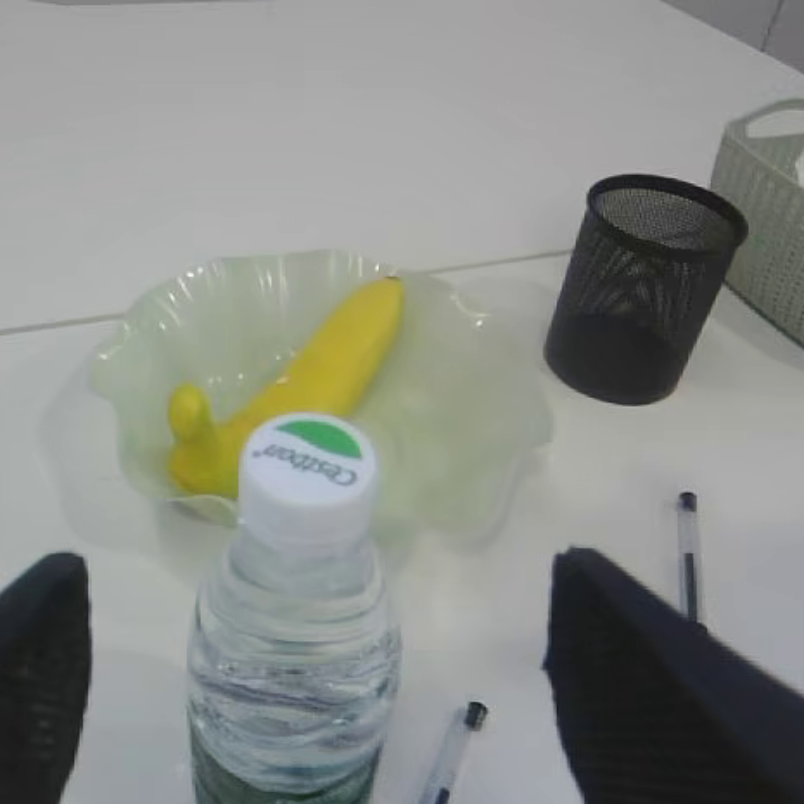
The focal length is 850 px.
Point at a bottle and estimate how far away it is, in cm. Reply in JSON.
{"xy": [294, 644], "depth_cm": 20.5}
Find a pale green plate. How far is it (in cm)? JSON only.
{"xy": [455, 414], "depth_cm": 44.9}
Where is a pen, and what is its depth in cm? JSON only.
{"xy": [445, 773], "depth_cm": 32.0}
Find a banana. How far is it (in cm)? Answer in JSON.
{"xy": [332, 370], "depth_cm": 42.8}
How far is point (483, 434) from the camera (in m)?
0.427
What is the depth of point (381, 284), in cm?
46.8
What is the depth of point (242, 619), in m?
0.207
